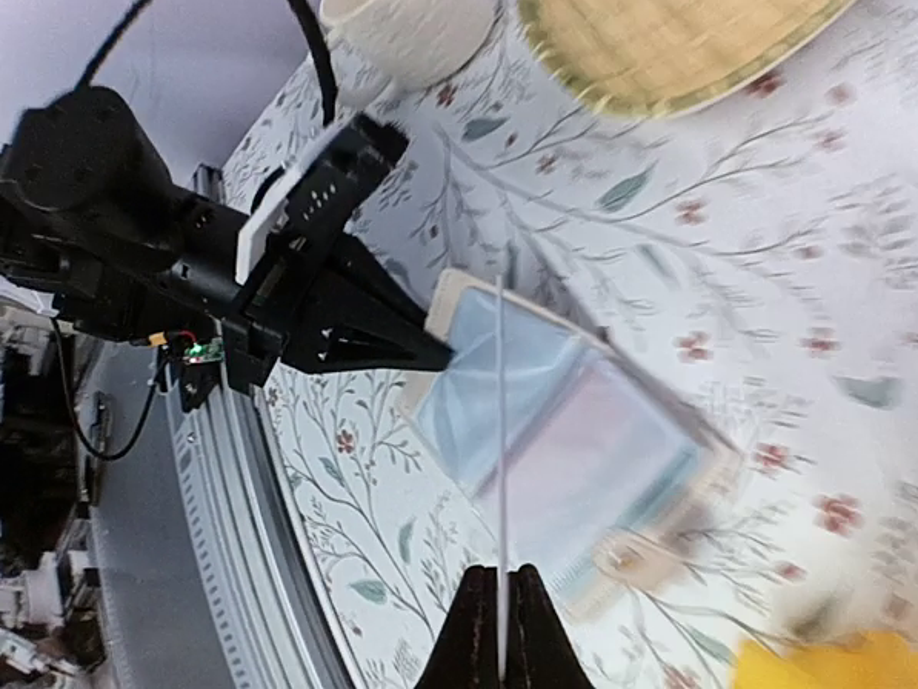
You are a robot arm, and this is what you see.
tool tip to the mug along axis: 11 in
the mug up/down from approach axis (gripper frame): 5 in up
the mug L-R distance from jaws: 2 in to the left
